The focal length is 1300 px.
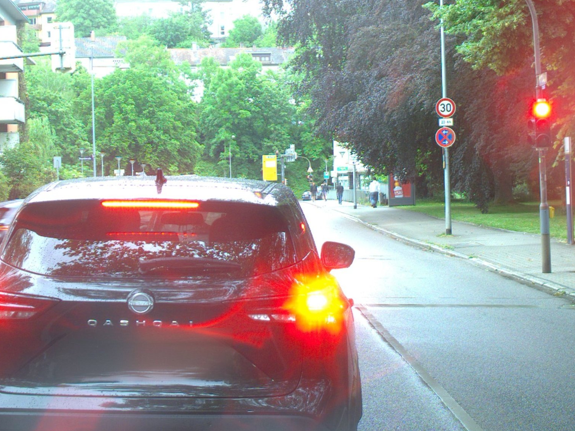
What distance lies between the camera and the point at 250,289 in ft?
16.6

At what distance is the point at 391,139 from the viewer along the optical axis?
60082mm

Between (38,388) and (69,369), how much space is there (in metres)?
0.15

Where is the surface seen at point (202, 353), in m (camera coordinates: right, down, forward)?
(-0.34, 0.54, 5.13)

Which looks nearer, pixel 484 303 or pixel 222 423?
pixel 222 423

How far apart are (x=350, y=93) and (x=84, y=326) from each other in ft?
179

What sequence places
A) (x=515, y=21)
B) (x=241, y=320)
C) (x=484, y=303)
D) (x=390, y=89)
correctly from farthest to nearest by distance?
(x=390, y=89) → (x=515, y=21) → (x=484, y=303) → (x=241, y=320)

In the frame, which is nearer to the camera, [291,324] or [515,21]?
[291,324]

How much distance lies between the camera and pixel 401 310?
17.1m

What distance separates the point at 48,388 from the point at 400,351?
799cm

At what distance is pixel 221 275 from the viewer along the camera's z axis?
5.15 metres

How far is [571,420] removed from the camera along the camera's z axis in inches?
352

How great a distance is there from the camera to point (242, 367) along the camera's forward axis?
204 inches

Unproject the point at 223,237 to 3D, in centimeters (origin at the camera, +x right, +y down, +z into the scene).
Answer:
(-26, 9, 526)

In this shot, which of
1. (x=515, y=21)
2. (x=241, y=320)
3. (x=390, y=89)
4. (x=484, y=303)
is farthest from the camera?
(x=390, y=89)

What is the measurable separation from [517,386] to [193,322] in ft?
19.8

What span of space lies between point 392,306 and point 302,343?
1238 centimetres

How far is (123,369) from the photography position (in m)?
5.09

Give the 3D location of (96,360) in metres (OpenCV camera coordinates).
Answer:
(-0.75, 0.57, 5.12)

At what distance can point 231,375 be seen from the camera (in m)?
5.15

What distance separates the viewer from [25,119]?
67.7m

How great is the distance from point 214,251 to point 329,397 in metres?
0.74

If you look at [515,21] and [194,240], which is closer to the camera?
[194,240]
